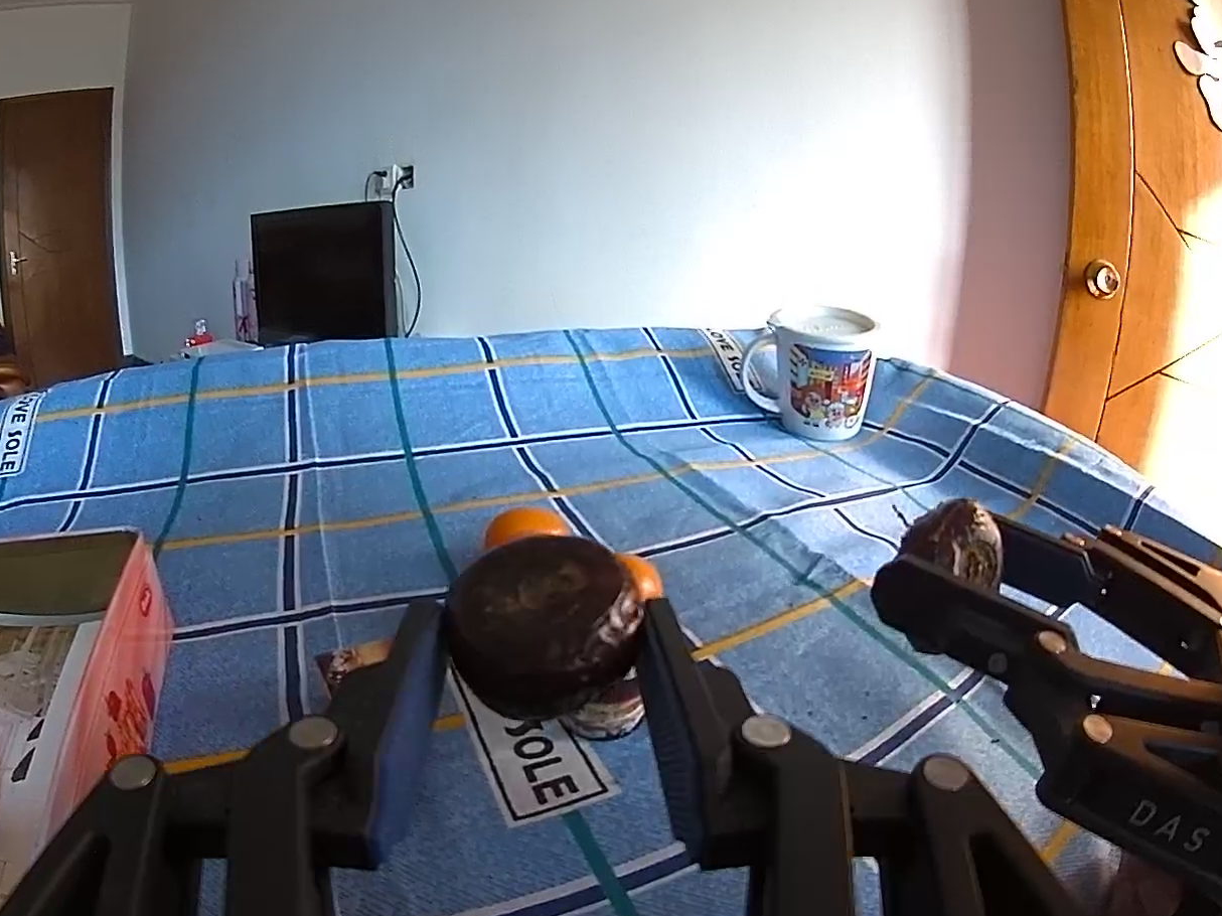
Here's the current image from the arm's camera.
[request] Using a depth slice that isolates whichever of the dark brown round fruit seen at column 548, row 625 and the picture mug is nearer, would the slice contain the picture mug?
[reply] no
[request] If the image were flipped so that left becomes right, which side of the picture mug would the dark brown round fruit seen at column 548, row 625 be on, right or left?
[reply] right
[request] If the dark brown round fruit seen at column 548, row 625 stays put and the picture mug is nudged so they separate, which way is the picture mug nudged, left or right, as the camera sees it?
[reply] right
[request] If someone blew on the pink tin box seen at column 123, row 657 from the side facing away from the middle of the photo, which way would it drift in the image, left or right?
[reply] right
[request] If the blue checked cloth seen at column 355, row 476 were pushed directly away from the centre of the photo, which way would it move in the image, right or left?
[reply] left
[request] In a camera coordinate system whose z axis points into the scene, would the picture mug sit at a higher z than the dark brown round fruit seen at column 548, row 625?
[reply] yes
